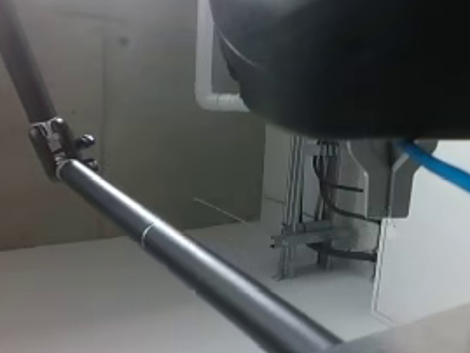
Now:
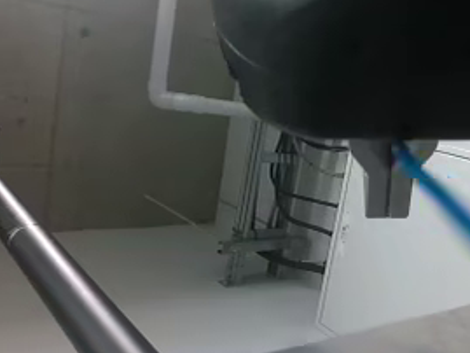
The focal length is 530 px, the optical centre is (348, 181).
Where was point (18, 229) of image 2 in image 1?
[148, 228]
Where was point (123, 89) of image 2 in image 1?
[165, 96]
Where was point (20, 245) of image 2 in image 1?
[155, 242]
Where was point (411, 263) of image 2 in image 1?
[464, 244]
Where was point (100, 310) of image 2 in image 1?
[252, 290]
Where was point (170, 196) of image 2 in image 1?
[216, 196]
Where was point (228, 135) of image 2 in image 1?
[265, 132]
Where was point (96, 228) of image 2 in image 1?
hidden
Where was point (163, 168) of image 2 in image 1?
[208, 169]
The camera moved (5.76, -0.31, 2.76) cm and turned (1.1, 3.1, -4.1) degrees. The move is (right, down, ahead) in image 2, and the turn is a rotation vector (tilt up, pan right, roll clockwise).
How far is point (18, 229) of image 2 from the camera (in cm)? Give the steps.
Match in image 1: (148, 228)
Lens distortion: small
Without the rotation = (148, 228) rotated by (-1.1, -3.1, 4.1) degrees = (111, 224)
Parallax in x = 111 − 18 = 93 px
Pixels from centre = 111 − 348 = -237 px
Depth = (focal length × move right − pixels from centre × move ahead) / parallax = (530 × 5.76 − (-237) × 2.76) / 93 = (3052.8 − (-654.12)) / 93 = 3706.92 / 93 = 39.9 cm
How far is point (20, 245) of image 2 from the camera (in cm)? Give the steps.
Match in image 1: (155, 242)
Lens distortion: small
Without the rotation = (155, 242) rotated by (-1.1, -3.1, 4.1) degrees = (117, 238)
Parallax in x = 117 − 20 = 97 px
Pixels from centre = 117 − 348 = -231 px
Depth = (focal length × move right − pixels from centre × move ahead) / parallax = (530 × 5.76 − (-231) × 2.76) / 97 = (3052.8 − (-637.56)) / 97 = 3690.36 / 97 = 38.0 cm
